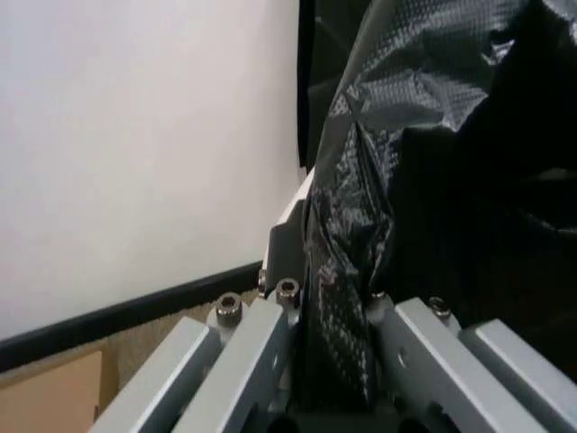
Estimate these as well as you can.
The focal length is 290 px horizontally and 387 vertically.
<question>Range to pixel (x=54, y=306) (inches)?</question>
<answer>~18.4 inches</answer>
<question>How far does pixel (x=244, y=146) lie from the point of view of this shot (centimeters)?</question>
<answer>~43.3 centimeters</answer>
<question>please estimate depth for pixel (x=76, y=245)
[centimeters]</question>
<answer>~42.4 centimeters</answer>
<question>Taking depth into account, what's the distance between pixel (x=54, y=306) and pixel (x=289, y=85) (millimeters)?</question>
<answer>~456 millimeters</answer>
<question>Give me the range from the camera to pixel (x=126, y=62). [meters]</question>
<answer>~0.331 meters</answer>
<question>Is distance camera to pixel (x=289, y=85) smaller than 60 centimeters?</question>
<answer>yes</answer>
